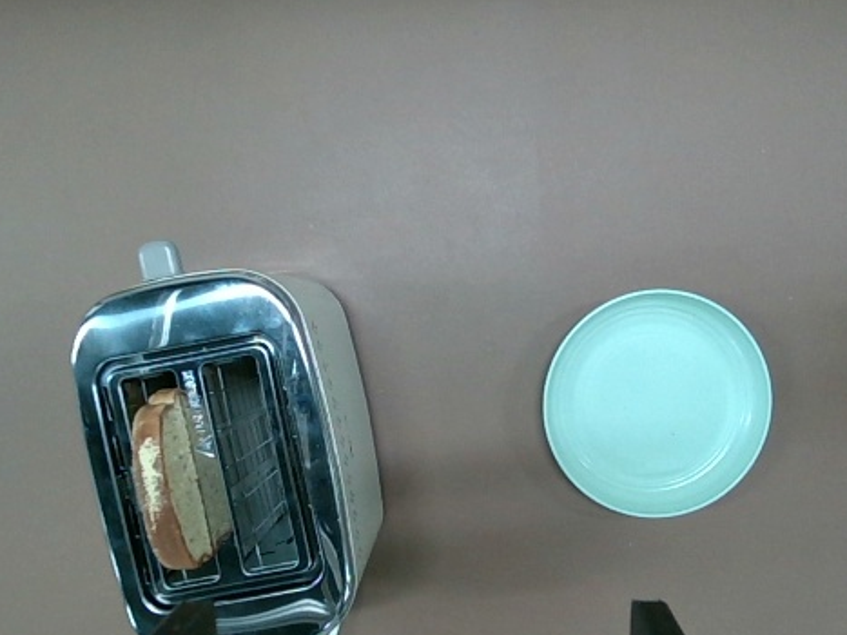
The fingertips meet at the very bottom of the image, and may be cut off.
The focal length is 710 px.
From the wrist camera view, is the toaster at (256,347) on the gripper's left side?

Yep

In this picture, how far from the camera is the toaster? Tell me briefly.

Roughly 43.6 centimeters.

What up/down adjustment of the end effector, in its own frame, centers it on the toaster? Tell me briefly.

Go 4.0 centimeters up.

